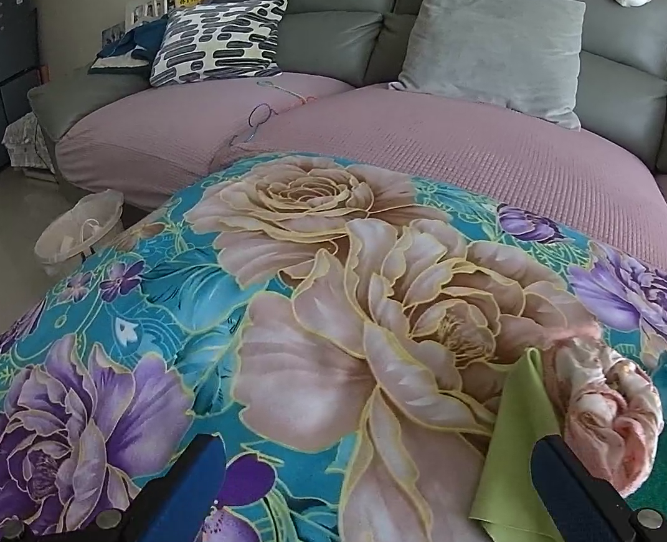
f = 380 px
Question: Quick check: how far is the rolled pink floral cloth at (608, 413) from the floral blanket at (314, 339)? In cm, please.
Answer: 17.2 cm

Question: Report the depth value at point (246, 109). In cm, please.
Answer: 71.5 cm

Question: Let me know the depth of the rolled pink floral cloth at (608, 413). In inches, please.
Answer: 5.0 in

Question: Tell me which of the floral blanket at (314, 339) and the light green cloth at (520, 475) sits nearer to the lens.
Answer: the light green cloth

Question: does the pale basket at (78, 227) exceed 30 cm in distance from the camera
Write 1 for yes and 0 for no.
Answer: 1

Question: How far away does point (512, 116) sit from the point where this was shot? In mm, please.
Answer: 622 mm

